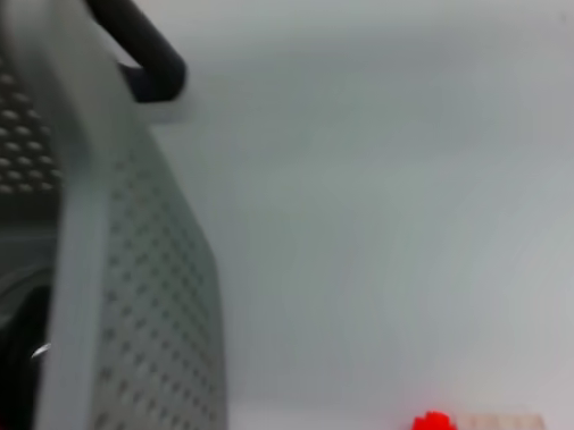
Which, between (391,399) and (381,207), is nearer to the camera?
(391,399)

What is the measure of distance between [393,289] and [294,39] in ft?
0.51

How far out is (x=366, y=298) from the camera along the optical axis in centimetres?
29.8

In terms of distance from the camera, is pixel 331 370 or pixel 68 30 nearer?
pixel 68 30

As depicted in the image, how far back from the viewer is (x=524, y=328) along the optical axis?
281mm

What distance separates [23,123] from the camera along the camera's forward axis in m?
0.27

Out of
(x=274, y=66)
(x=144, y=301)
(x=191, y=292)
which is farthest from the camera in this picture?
(x=274, y=66)

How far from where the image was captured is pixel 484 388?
0.896 ft

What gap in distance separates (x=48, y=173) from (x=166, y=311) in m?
0.12

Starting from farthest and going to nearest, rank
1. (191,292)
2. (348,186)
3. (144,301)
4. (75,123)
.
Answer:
(348,186) > (191,292) > (144,301) > (75,123)

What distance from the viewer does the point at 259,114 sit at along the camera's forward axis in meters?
0.35

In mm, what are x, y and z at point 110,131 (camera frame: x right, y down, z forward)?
(-46, -22, 181)

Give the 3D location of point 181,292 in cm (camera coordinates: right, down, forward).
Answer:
(-3.6, 2.6, 23.5)

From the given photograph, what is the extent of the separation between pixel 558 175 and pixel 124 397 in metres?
0.22

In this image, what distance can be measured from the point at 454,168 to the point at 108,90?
18.2 centimetres

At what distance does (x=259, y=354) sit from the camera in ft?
0.97

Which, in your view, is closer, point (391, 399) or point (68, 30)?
point (68, 30)

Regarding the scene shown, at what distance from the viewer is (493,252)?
29.8 centimetres

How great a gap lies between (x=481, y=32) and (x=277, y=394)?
0.21 m

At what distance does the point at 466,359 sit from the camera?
279mm

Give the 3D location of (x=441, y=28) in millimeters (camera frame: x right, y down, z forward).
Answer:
(80, -97, 361)

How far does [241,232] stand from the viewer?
32.4cm

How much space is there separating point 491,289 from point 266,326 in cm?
9.6
